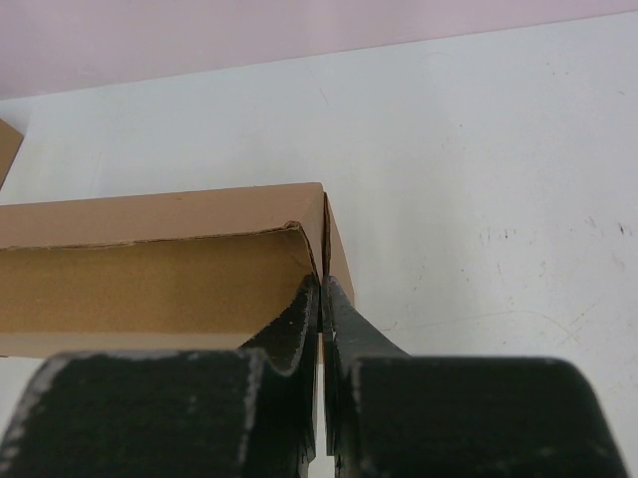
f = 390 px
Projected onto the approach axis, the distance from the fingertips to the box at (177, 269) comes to 0.01 m.
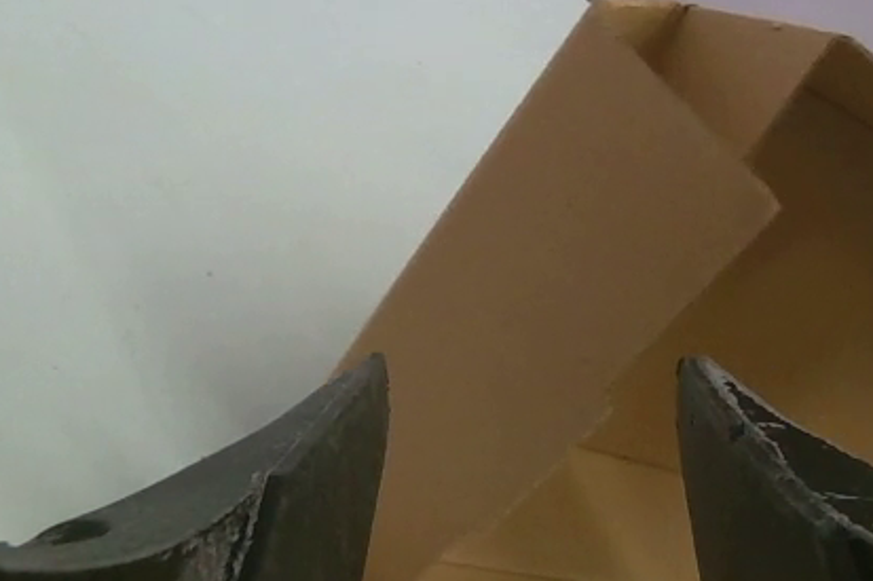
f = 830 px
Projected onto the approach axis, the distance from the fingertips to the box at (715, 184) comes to 0.05 m.
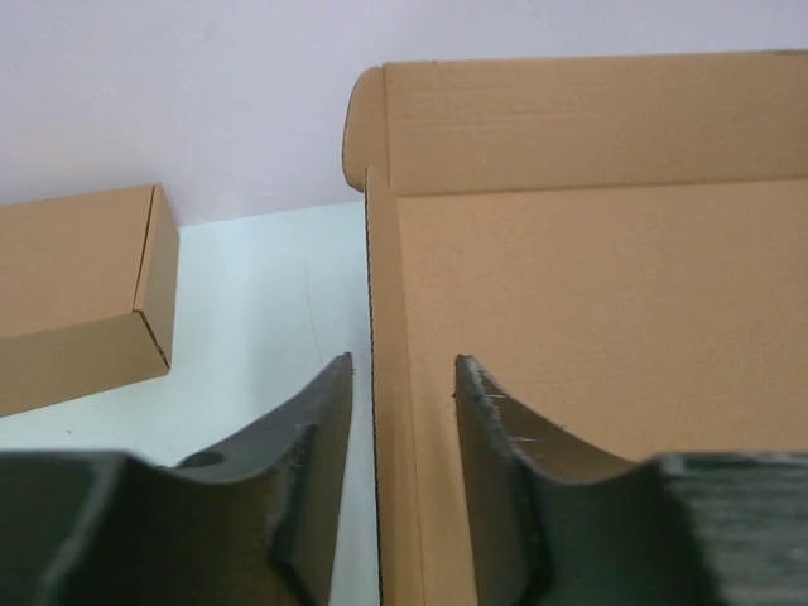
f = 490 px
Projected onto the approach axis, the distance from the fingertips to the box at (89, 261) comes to 0.18 m.
